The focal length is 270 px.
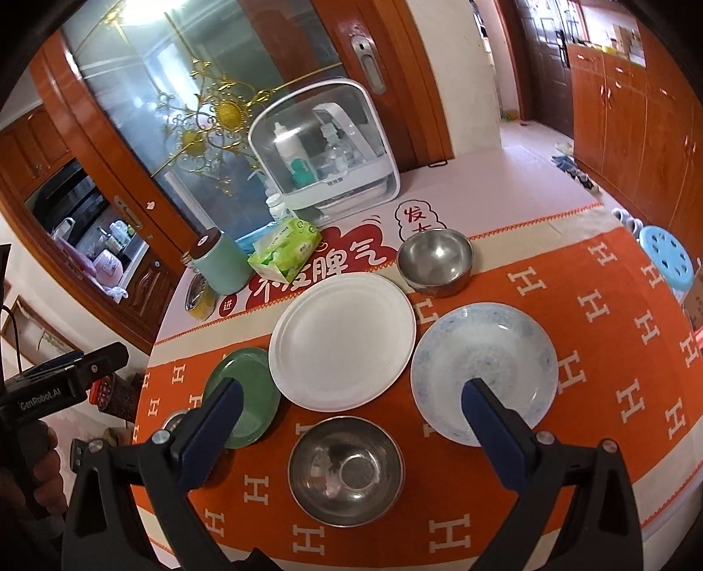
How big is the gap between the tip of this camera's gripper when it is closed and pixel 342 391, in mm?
232

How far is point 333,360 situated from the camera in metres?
0.38

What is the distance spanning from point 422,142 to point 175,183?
640 millimetres

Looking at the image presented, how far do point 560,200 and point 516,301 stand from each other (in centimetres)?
28.6

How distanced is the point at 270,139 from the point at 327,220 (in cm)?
22.7

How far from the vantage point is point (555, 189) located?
1.360 ft

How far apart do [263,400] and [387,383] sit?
0.20 meters

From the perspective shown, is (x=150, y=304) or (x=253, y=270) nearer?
(x=253, y=270)

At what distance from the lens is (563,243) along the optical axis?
0.34 meters

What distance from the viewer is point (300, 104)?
1.384 feet

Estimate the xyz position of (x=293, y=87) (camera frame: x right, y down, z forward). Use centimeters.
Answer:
(-13.9, -50.3, 46.6)

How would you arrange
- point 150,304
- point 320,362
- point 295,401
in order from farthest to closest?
point 150,304 > point 320,362 > point 295,401

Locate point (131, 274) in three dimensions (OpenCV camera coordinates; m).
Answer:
(-1.298, -0.163, 1.175)

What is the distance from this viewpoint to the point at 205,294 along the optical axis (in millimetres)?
560

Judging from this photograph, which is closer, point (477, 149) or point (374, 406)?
point (374, 406)

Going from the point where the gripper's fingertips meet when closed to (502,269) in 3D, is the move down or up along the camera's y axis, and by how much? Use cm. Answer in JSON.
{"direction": "up", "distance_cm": 8.7}

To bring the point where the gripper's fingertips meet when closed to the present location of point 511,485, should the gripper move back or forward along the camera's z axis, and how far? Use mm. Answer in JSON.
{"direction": "back", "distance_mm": 69}

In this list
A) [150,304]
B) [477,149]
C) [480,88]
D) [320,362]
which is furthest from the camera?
[150,304]

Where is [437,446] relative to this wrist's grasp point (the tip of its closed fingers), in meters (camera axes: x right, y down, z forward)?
(0.096, 0.129, 0.136)

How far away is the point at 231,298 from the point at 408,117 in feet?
1.99

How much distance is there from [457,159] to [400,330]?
1.698 ft

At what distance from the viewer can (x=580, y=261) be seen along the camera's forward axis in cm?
31.3

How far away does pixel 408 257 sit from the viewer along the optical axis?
1.265 feet

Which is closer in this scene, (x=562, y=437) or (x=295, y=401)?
(x=562, y=437)

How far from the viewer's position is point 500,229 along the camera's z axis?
0.41 meters

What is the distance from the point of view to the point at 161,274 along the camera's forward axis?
1430mm

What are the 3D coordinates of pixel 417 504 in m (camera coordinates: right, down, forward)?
(0.072, 0.225, 0.230)
